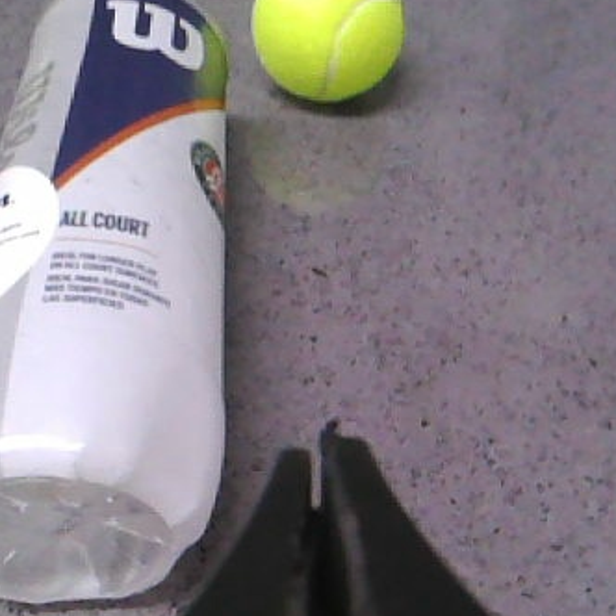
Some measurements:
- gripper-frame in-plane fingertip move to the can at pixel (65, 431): Left 5.5 cm / down 3.1 cm
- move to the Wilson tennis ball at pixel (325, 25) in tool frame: Right 0.3 cm / up 3.0 cm / forward 29.3 cm
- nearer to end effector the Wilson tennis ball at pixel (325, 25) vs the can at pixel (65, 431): The can
